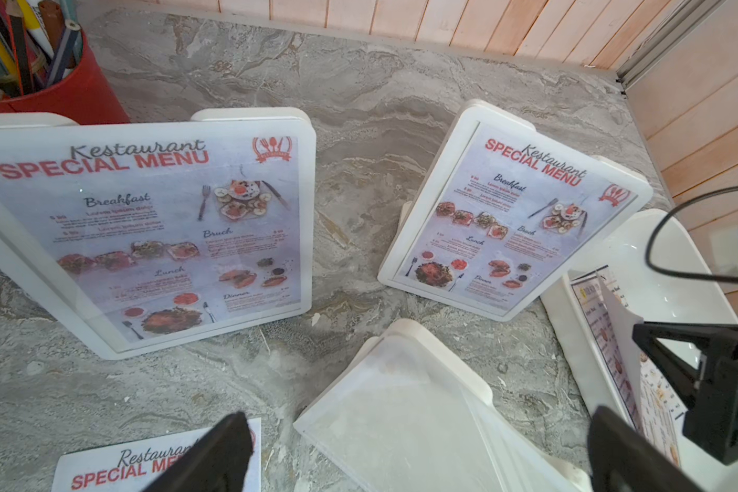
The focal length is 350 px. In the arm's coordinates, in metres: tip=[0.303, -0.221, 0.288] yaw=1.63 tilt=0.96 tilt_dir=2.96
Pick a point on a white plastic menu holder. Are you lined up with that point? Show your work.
White plastic menu holder: at (148, 226)
Spot straight below the gripper: (336, 414)
Gap right in the picture: about -0.122 m
Gap up in the picture: about 0.092 m
Picture right, in the arm's axes = (cos(yaw), sin(yaw)) = (cos(1.63), sin(1.63)) = (-0.059, 0.998)
Picture up, in the arm's axes = (-sin(yaw), cos(yaw)) = (-0.998, -0.059)
Move = gap right * picture right + gap up * picture up = -0.122 * (-0.059, 0.998) + 0.092 * (-0.998, -0.059) = (-0.085, -0.127) m
Goal = tip + move = (0.303, -0.221) + (-0.085, -0.127) = (0.218, -0.348) m
Length of the move = sqrt((-0.085)^2 + (-0.127)^2) = 0.153 m
Lined up (within 0.02 m)? 0.153 >= 0.02, so no
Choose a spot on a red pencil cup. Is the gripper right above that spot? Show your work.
Red pencil cup: at (81, 97)
Spot straight below the gripper: (336, 414)
Gap right in the picture: about -0.211 m
Gap up in the picture: about 0.204 m
Picture right, in the arm's axes = (cos(yaw), sin(yaw)) = (cos(1.63), sin(1.63)) = (-0.059, 0.998)
Picture up, in the arm's axes = (-sin(yaw), cos(yaw)) = (-0.998, -0.059)
Move = gap right * picture right + gap up * picture up = -0.211 * (-0.059, 0.998) + 0.204 * (-0.998, -0.059) = (-0.191, -0.223) m
Goal = tip + move = (0.303, -0.221) + (-0.191, -0.223) = (0.112, -0.444) m
Length of the move = sqrt((-0.191)^2 + (-0.223)^2) = 0.294 m
Lined up (within 0.02 m)? 0.294 >= 0.02, so no
